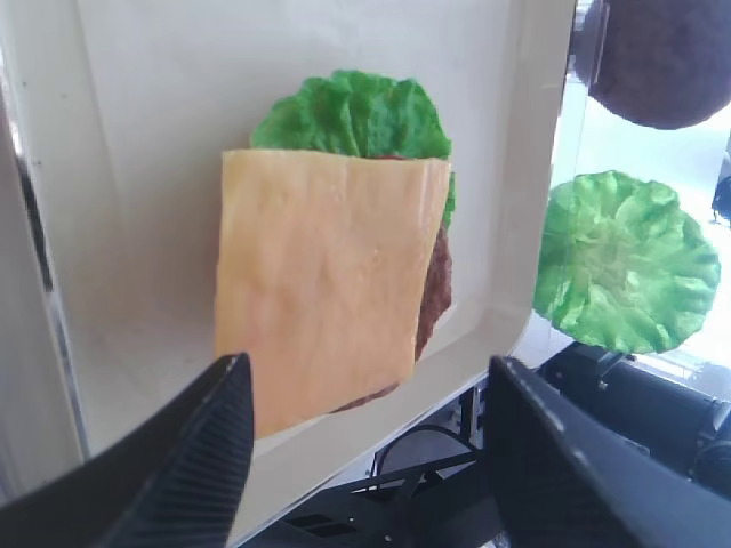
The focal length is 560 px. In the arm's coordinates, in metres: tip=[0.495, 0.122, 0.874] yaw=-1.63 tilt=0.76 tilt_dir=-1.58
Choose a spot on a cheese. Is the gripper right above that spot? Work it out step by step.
Cheese: pixel (326, 252)
Going straight down, the gripper lands at: (253, 312)
Error right in the picture ≈ 0.025 m
Error up in the picture ≈ 0.012 m
Picture right, in the arm's axes = (cos(yaw), sin(yaw)) = (cos(-1.63), sin(-1.63)) = (-0.059, -0.998)
Picture up, in the arm's axes = (-sin(yaw), cos(yaw)) = (0.998, -0.059)
Move = error right · picture right + error up · picture up = 0.025 · (-0.059, -0.998) + 0.012 · (0.998, -0.059) = (0.011, -0.026) m
Target = tip + move = (0.495, 0.122) + (0.011, -0.026) = (0.506, 0.096) m
Length of the move = √(0.011² + (-0.026)²) = 0.028 m
Lined up (within 0.02 m)? 0.028 ≥ 0.02, so no
